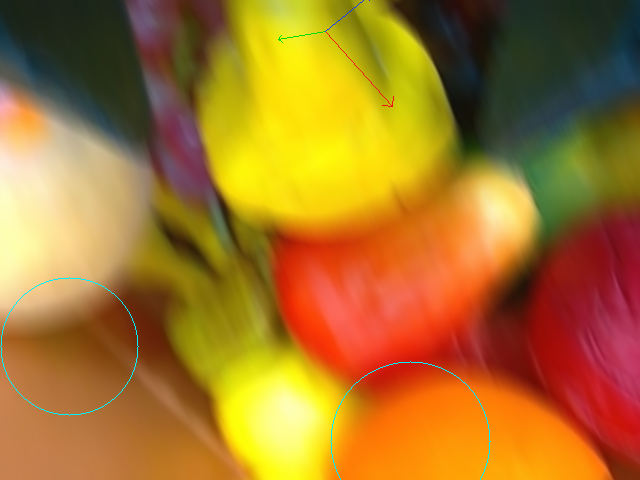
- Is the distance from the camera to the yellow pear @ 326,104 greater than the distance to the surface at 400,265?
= nope
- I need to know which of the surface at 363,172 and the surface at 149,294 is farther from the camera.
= surface at 149,294
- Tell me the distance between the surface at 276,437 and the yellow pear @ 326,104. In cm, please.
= 11.7
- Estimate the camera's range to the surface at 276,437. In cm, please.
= 19.5
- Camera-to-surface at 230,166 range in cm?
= 14.2
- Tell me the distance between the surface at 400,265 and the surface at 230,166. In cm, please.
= 5.5
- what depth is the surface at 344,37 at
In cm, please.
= 11.7
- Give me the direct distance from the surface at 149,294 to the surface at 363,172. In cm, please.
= 13.0
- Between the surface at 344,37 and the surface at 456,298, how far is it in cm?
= 8.3
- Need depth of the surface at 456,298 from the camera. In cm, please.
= 16.9
